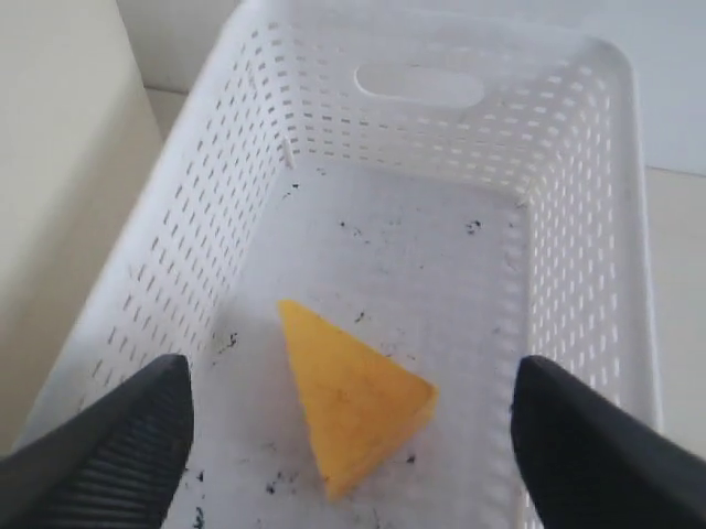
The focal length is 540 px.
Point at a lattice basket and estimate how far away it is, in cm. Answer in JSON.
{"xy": [420, 175], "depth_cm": 26.8}
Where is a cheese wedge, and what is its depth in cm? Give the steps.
Position in the image: (366, 405)
Edge pixels: (301, 402), (412, 373)
Size in pixels = sqrt((412 - 301)^2 + (402 - 373)^2) = 115 px
Physical size: about 3.9 cm
Distance = focal length * physical size / size in pixels = 540 * 3.9 / 115 = 18.3 cm
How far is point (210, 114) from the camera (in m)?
0.19
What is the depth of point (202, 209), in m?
0.19
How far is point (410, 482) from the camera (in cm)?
20.0
